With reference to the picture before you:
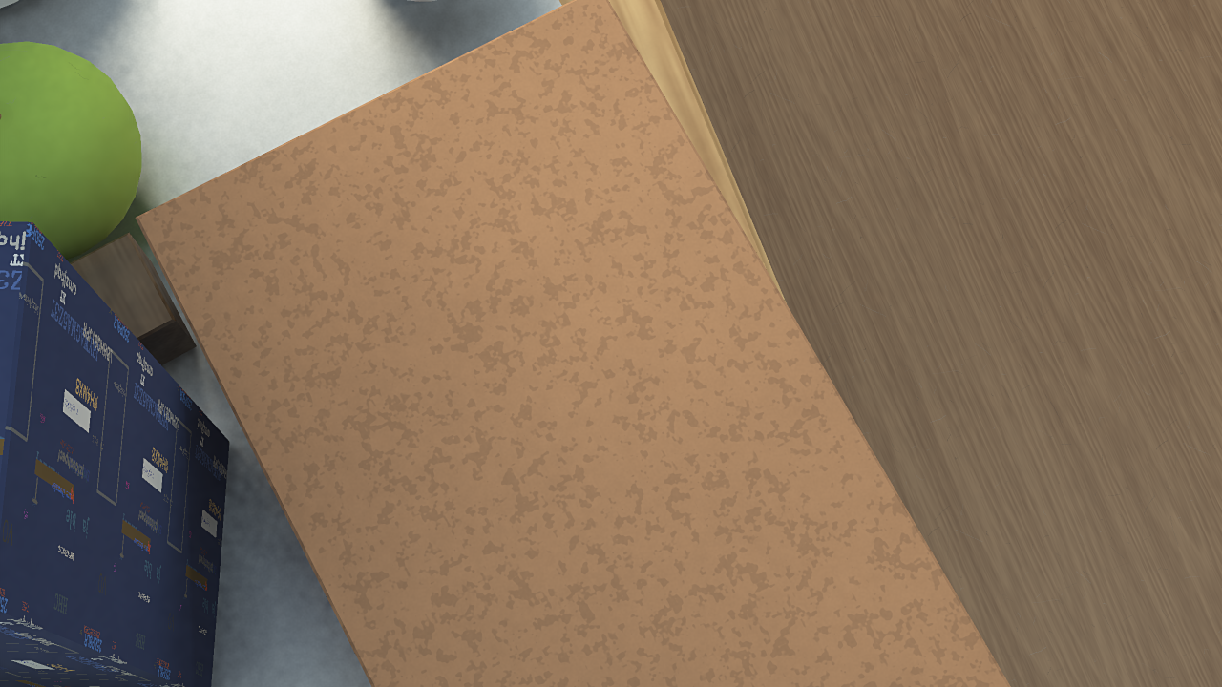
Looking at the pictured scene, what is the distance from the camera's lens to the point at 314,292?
504 millimetres

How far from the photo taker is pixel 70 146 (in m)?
0.537

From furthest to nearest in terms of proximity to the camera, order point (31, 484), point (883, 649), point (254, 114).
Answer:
point (254, 114)
point (883, 649)
point (31, 484)

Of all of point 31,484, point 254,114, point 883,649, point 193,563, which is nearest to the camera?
point 31,484

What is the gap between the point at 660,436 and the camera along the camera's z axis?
49.5 cm

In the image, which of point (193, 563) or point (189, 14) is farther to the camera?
point (189, 14)

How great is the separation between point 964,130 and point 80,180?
1083 millimetres

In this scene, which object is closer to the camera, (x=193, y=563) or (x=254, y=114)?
(x=193, y=563)

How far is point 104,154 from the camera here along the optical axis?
0.545 metres

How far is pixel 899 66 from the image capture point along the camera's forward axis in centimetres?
154.4

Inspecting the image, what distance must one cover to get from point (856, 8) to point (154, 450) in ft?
3.803

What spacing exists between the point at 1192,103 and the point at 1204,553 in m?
0.355

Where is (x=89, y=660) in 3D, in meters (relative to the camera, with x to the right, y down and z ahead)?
(-0.120, 0.073, 0.451)

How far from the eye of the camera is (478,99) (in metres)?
0.518

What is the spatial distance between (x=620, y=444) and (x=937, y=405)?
101.0 centimetres

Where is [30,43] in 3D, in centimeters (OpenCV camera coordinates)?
(-16.5, -8.5, 55.6)

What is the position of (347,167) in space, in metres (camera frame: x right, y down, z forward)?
(-0.069, -0.046, 0.513)

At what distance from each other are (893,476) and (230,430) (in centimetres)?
94.7

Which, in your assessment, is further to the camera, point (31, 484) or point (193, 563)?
point (193, 563)

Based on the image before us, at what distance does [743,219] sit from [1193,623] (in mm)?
959

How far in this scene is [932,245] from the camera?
150.6 cm

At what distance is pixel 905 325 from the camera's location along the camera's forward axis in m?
1.490

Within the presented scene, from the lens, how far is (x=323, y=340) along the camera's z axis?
1.643ft
